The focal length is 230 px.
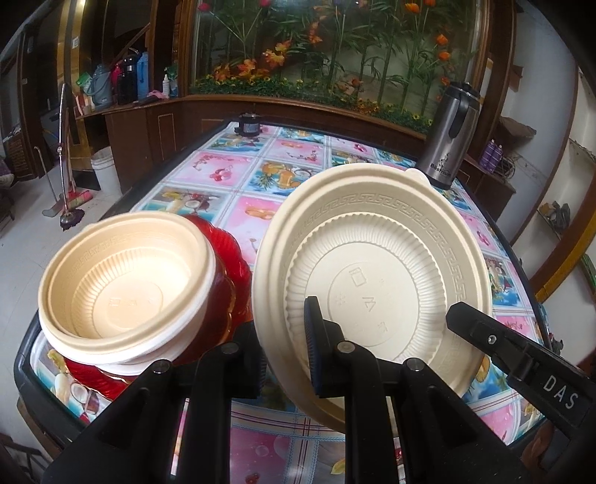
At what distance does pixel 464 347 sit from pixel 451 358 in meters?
0.011

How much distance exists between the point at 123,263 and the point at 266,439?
197mm

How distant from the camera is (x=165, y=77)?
3.336 feet

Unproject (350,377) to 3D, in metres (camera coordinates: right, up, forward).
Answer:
(0.021, -0.044, 0.065)

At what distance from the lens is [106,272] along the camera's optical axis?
0.539 ft

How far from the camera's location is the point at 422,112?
3.587ft

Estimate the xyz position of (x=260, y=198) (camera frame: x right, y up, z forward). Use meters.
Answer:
(-0.039, 0.071, 0.351)

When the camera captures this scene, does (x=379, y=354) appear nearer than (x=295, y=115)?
Yes

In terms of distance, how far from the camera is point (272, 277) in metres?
0.094

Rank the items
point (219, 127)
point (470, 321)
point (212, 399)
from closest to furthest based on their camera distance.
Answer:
point (212, 399), point (470, 321), point (219, 127)

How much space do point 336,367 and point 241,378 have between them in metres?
0.034

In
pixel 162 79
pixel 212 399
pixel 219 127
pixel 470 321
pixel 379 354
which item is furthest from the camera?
pixel 162 79

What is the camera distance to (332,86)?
1087 mm

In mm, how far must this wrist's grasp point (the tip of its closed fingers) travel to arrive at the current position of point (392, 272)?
76

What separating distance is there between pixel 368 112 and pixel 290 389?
141.5 cm

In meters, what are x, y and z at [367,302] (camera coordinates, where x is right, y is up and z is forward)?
(0.051, -0.037, 0.135)

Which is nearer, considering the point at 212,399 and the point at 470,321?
the point at 212,399

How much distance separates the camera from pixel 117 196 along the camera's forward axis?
4.841 ft

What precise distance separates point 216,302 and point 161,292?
0.050 m

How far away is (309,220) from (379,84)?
1408mm

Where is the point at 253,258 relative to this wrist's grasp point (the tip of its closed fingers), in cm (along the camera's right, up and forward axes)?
(-3.8, 1.8, 13.4)

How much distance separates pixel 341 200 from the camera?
0.131m

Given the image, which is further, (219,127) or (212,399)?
(219,127)

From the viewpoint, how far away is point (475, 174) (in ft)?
3.475

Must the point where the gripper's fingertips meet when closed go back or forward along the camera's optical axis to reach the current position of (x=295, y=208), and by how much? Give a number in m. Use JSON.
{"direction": "back", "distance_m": 0.020}

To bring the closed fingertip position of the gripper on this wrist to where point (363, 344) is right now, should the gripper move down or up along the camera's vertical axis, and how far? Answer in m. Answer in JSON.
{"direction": "down", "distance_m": 0.025}

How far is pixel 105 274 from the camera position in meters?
0.163
